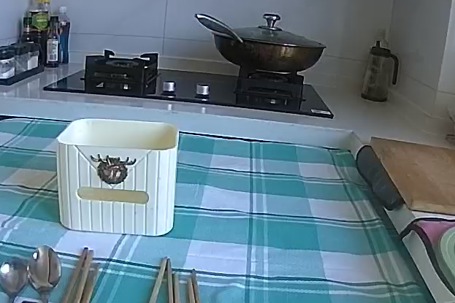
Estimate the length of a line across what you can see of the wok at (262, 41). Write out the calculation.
Physical size: about 29.7 cm
Edges: (214, 35), (323, 49)
Size in pixels = sqrt((323 - 214)^2 + (49 - 35)^2) = 110 px
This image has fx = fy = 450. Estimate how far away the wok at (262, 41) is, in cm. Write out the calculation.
Distance = focal length * physical size / size in pixels = 450 * 29.7 / 110 = 121.5 cm
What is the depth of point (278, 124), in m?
1.00
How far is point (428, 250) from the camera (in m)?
0.50
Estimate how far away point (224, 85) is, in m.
1.30
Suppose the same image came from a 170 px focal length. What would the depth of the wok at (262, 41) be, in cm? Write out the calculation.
Distance = focal length * physical size / size in pixels = 170 * 29.7 / 110 = 45.9 cm
